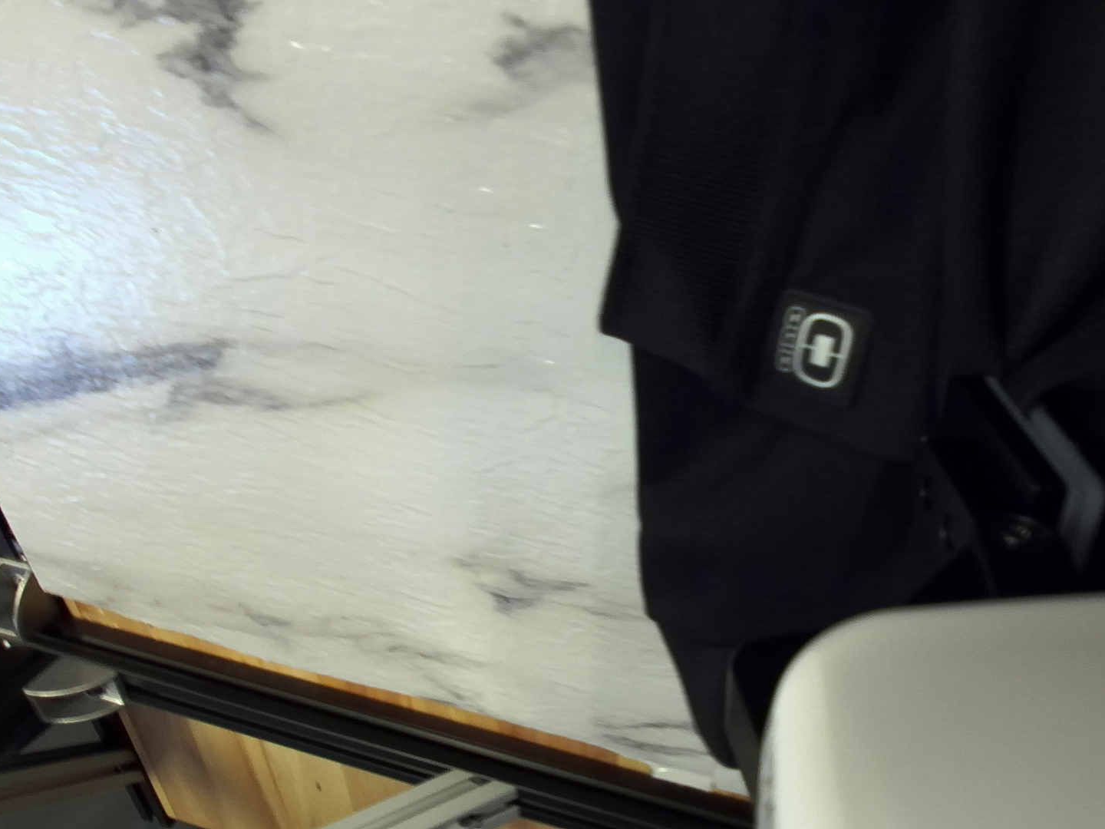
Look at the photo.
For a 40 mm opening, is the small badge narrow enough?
yep
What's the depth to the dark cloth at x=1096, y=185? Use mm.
151 mm
